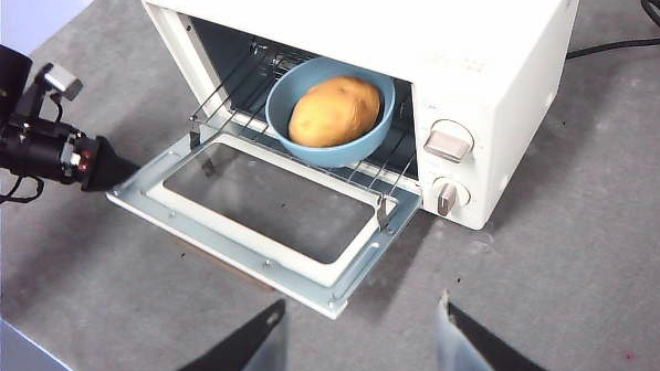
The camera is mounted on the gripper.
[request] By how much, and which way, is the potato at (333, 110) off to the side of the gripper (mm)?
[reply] Around 25 millimetres left.
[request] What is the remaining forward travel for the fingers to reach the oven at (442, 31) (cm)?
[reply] Estimated 29.6 centimetres.
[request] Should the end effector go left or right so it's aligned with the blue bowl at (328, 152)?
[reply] Should be left.
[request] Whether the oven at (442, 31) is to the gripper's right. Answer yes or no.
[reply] yes
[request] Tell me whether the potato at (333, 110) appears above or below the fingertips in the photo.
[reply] The potato at (333, 110) appears above the fingertips in the photo.
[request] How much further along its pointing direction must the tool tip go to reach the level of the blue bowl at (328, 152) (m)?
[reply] About 0.301 metres along the axis.
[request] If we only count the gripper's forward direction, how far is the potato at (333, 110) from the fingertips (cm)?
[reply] That'd be 33.5 centimetres.
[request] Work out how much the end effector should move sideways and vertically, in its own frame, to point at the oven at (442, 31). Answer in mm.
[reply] It's 63 millimetres right and 66 millimetres up.
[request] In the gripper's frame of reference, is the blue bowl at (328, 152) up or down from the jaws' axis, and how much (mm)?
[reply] It's 31 millimetres down in the gripper's frame.
